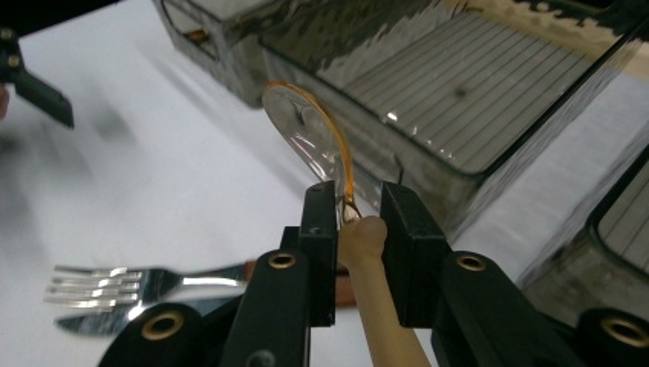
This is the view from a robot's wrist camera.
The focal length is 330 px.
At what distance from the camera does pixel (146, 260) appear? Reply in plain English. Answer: Pixel (146, 260) is at a depth of 204mm.
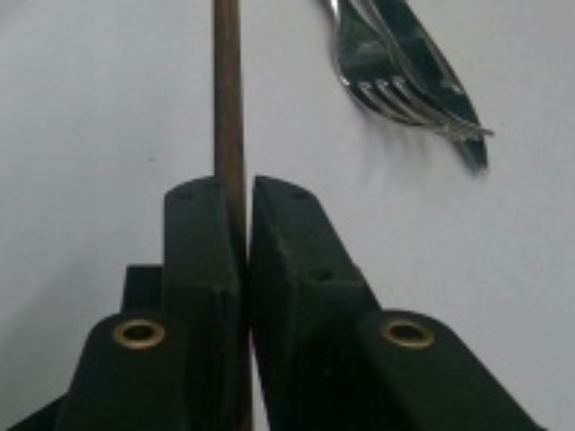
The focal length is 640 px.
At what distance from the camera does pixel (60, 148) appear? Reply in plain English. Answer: Pixel (60, 148) is at a depth of 173mm.
